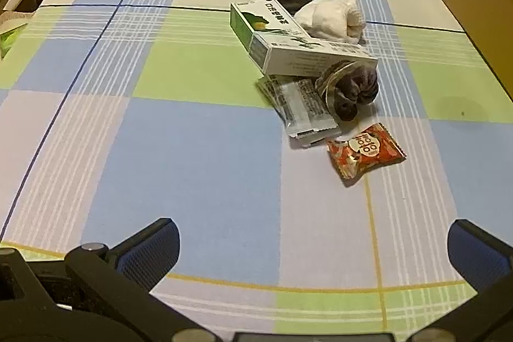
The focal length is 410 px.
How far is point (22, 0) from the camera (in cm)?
104.6
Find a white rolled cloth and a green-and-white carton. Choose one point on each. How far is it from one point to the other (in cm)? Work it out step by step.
White rolled cloth: at (334, 18), depth ≈ 42.3 cm
Green-and-white carton: at (294, 41), depth ≈ 36.9 cm
Gap across the image ≈ 5.2 cm
Depth gap = 42.3 − 36.9 = 5.4 cm
Straight-line distance = √(gap across the image² + depth gap²) = √(5.2² + 5.4²) = 7.5 cm
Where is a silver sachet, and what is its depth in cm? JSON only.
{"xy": [304, 112], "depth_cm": 34.9}
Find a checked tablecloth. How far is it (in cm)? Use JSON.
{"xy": [187, 159], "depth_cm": 32.5}
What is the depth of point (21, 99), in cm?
34.1
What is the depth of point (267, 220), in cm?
29.6
